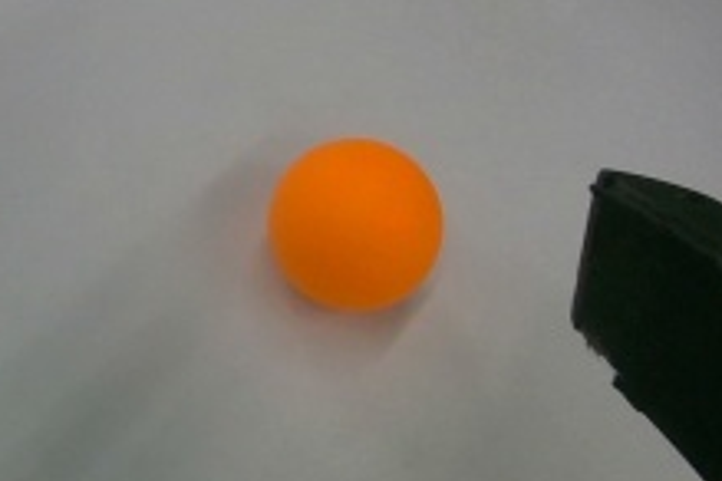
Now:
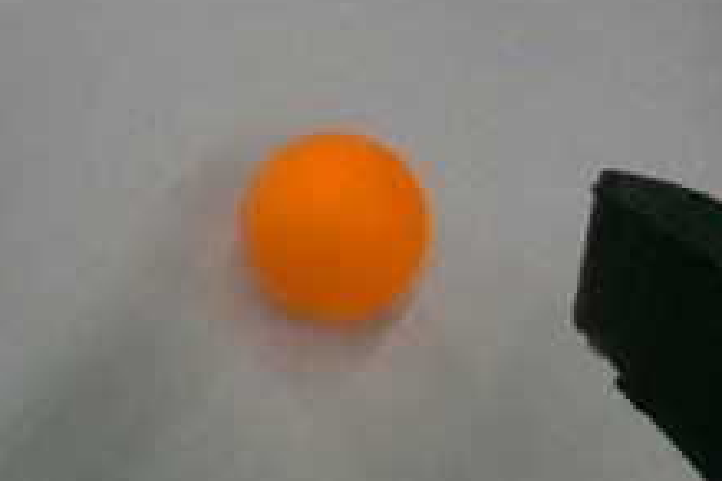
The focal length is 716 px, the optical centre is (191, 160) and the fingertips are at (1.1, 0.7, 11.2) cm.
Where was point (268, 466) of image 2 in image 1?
[288, 450]
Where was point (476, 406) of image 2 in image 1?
[486, 396]
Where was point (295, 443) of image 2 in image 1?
[314, 429]
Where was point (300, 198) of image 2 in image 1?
[324, 200]
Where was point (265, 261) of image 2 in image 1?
[290, 260]
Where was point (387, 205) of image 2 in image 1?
[405, 207]
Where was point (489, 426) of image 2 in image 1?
[498, 415]
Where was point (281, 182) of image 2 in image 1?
[305, 186]
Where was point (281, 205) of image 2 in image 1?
[306, 208]
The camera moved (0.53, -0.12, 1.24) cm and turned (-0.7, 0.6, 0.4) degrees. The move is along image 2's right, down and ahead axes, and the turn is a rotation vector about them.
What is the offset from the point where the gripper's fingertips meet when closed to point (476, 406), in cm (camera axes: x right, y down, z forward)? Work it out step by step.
Same point in image 1: (486, 396)
Lens distortion: small
Corrected for the turn = (486, 396) rotated by (0.7, -0.6, -0.4) degrees = (478, 383)
Shift in y = 383 − 406 = -23 px
Pixels from centre = 383 − 160 = 223 px
Depth = (focal length × move down − pixels from centre × move ahead) ÷ shift = (716 × (-0.12) − 223 × 1.24) ÷ (-23) = (-85.92 − 276.52) ÷ (-23) = -362.44 ÷ (-23) = 15.8 cm
Right of the camera = (x − centre x) × depth ÷ focal length = (476 − 191) × 15.8 ÷ 716 = 6.3 cm
Down from the camera = (y − centre y) × depth ÷ focal length = (406 − 160) × 15.8 ÷ 716 = 5.4 cm
From the fingertips = (right, down, depth) − fingertips = (6.3, 5.4, 15.8) − (1.1, 0.7, 11.2) = (5.2, 4.7, 4.6) cm
If I closed now, would that point be between the fingertips? no
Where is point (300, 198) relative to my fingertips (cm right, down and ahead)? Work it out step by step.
Same point in image 1: (324, 200)
Lens distortion: small
Corrected for the turn = (324, 200) rotated by (0.7, -0.6, -0.4) degrees = (316, 190)
Shift in x = 316 − 300 = 16 px
Pixels from centre = 316 − 191 = 125 px
Depth = (focal length × move right − pixels from centre × move ahead) ÷ shift = (716 × 0.53 − 125 × 1.24) ÷ 16 = (379.48 − 155) ÷ 16 = 224.48 ÷ 16 = 14.0 cm
Right of the camera = (x − centre x) × depth ÷ focal length = (300 − 191) × 14.0 ÷ 716 = 2.1 cm
Down from the camera = (y − centre y) × depth ÷ focal length = (198 − 160) × 14.0 ÷ 716 = 0.7 cm
From the fingertips = (right, down, depth) − fingertips = (2.1, 0.7, 14.0) − (1.1, 0.7, 11.2) = (1.0, 0.0, 2.8) cm
If I closed now, would that point be between the fingertips? no
